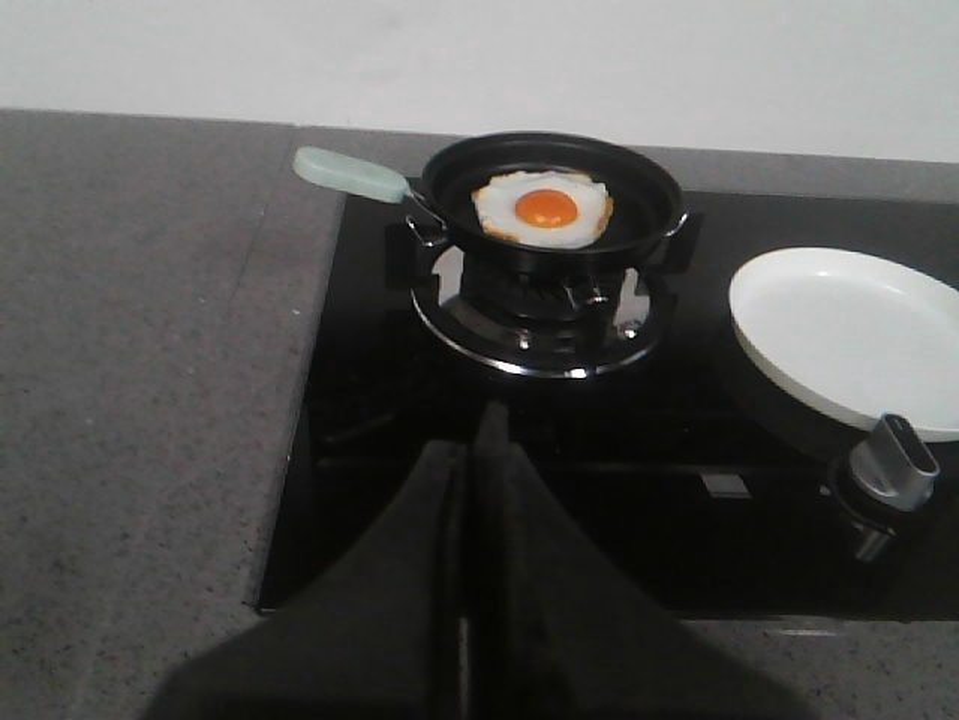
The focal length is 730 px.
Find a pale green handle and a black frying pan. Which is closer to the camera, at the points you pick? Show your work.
Pale green handle: pixel (348, 176), depth ≈ 40.7 cm
Black frying pan: pixel (642, 201), depth ≈ 49.4 cm
Depths: 40.7 < 49.4
Closer to the camera: pale green handle
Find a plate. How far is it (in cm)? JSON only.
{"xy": [850, 335], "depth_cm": 50.1}
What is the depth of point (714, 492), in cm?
39.0
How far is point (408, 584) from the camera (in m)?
0.076
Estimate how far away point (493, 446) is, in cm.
11.7
